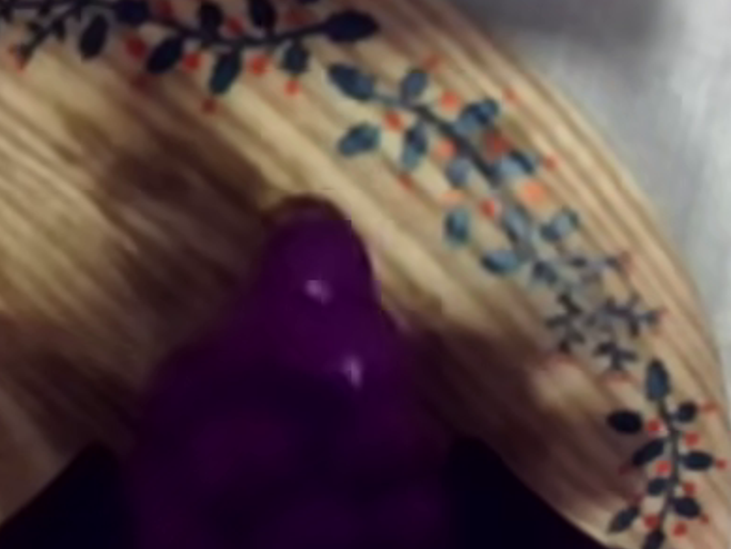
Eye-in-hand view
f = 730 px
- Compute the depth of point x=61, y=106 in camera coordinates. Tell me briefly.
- Point x=61, y=106 lies at roughly 11.7 centimeters from the camera.
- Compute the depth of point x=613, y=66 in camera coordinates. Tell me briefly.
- Point x=613, y=66 lies at roughly 13.0 centimeters from the camera.
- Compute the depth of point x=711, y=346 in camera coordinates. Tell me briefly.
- Point x=711, y=346 lies at roughly 13.0 centimeters from the camera.
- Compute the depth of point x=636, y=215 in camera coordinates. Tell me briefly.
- Point x=636, y=215 lies at roughly 12.4 centimeters from the camera.
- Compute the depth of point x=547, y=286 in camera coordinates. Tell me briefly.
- Point x=547, y=286 lies at roughly 12.7 centimeters from the camera.
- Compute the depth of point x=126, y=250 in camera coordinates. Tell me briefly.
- Point x=126, y=250 lies at roughly 12.6 centimeters from the camera.
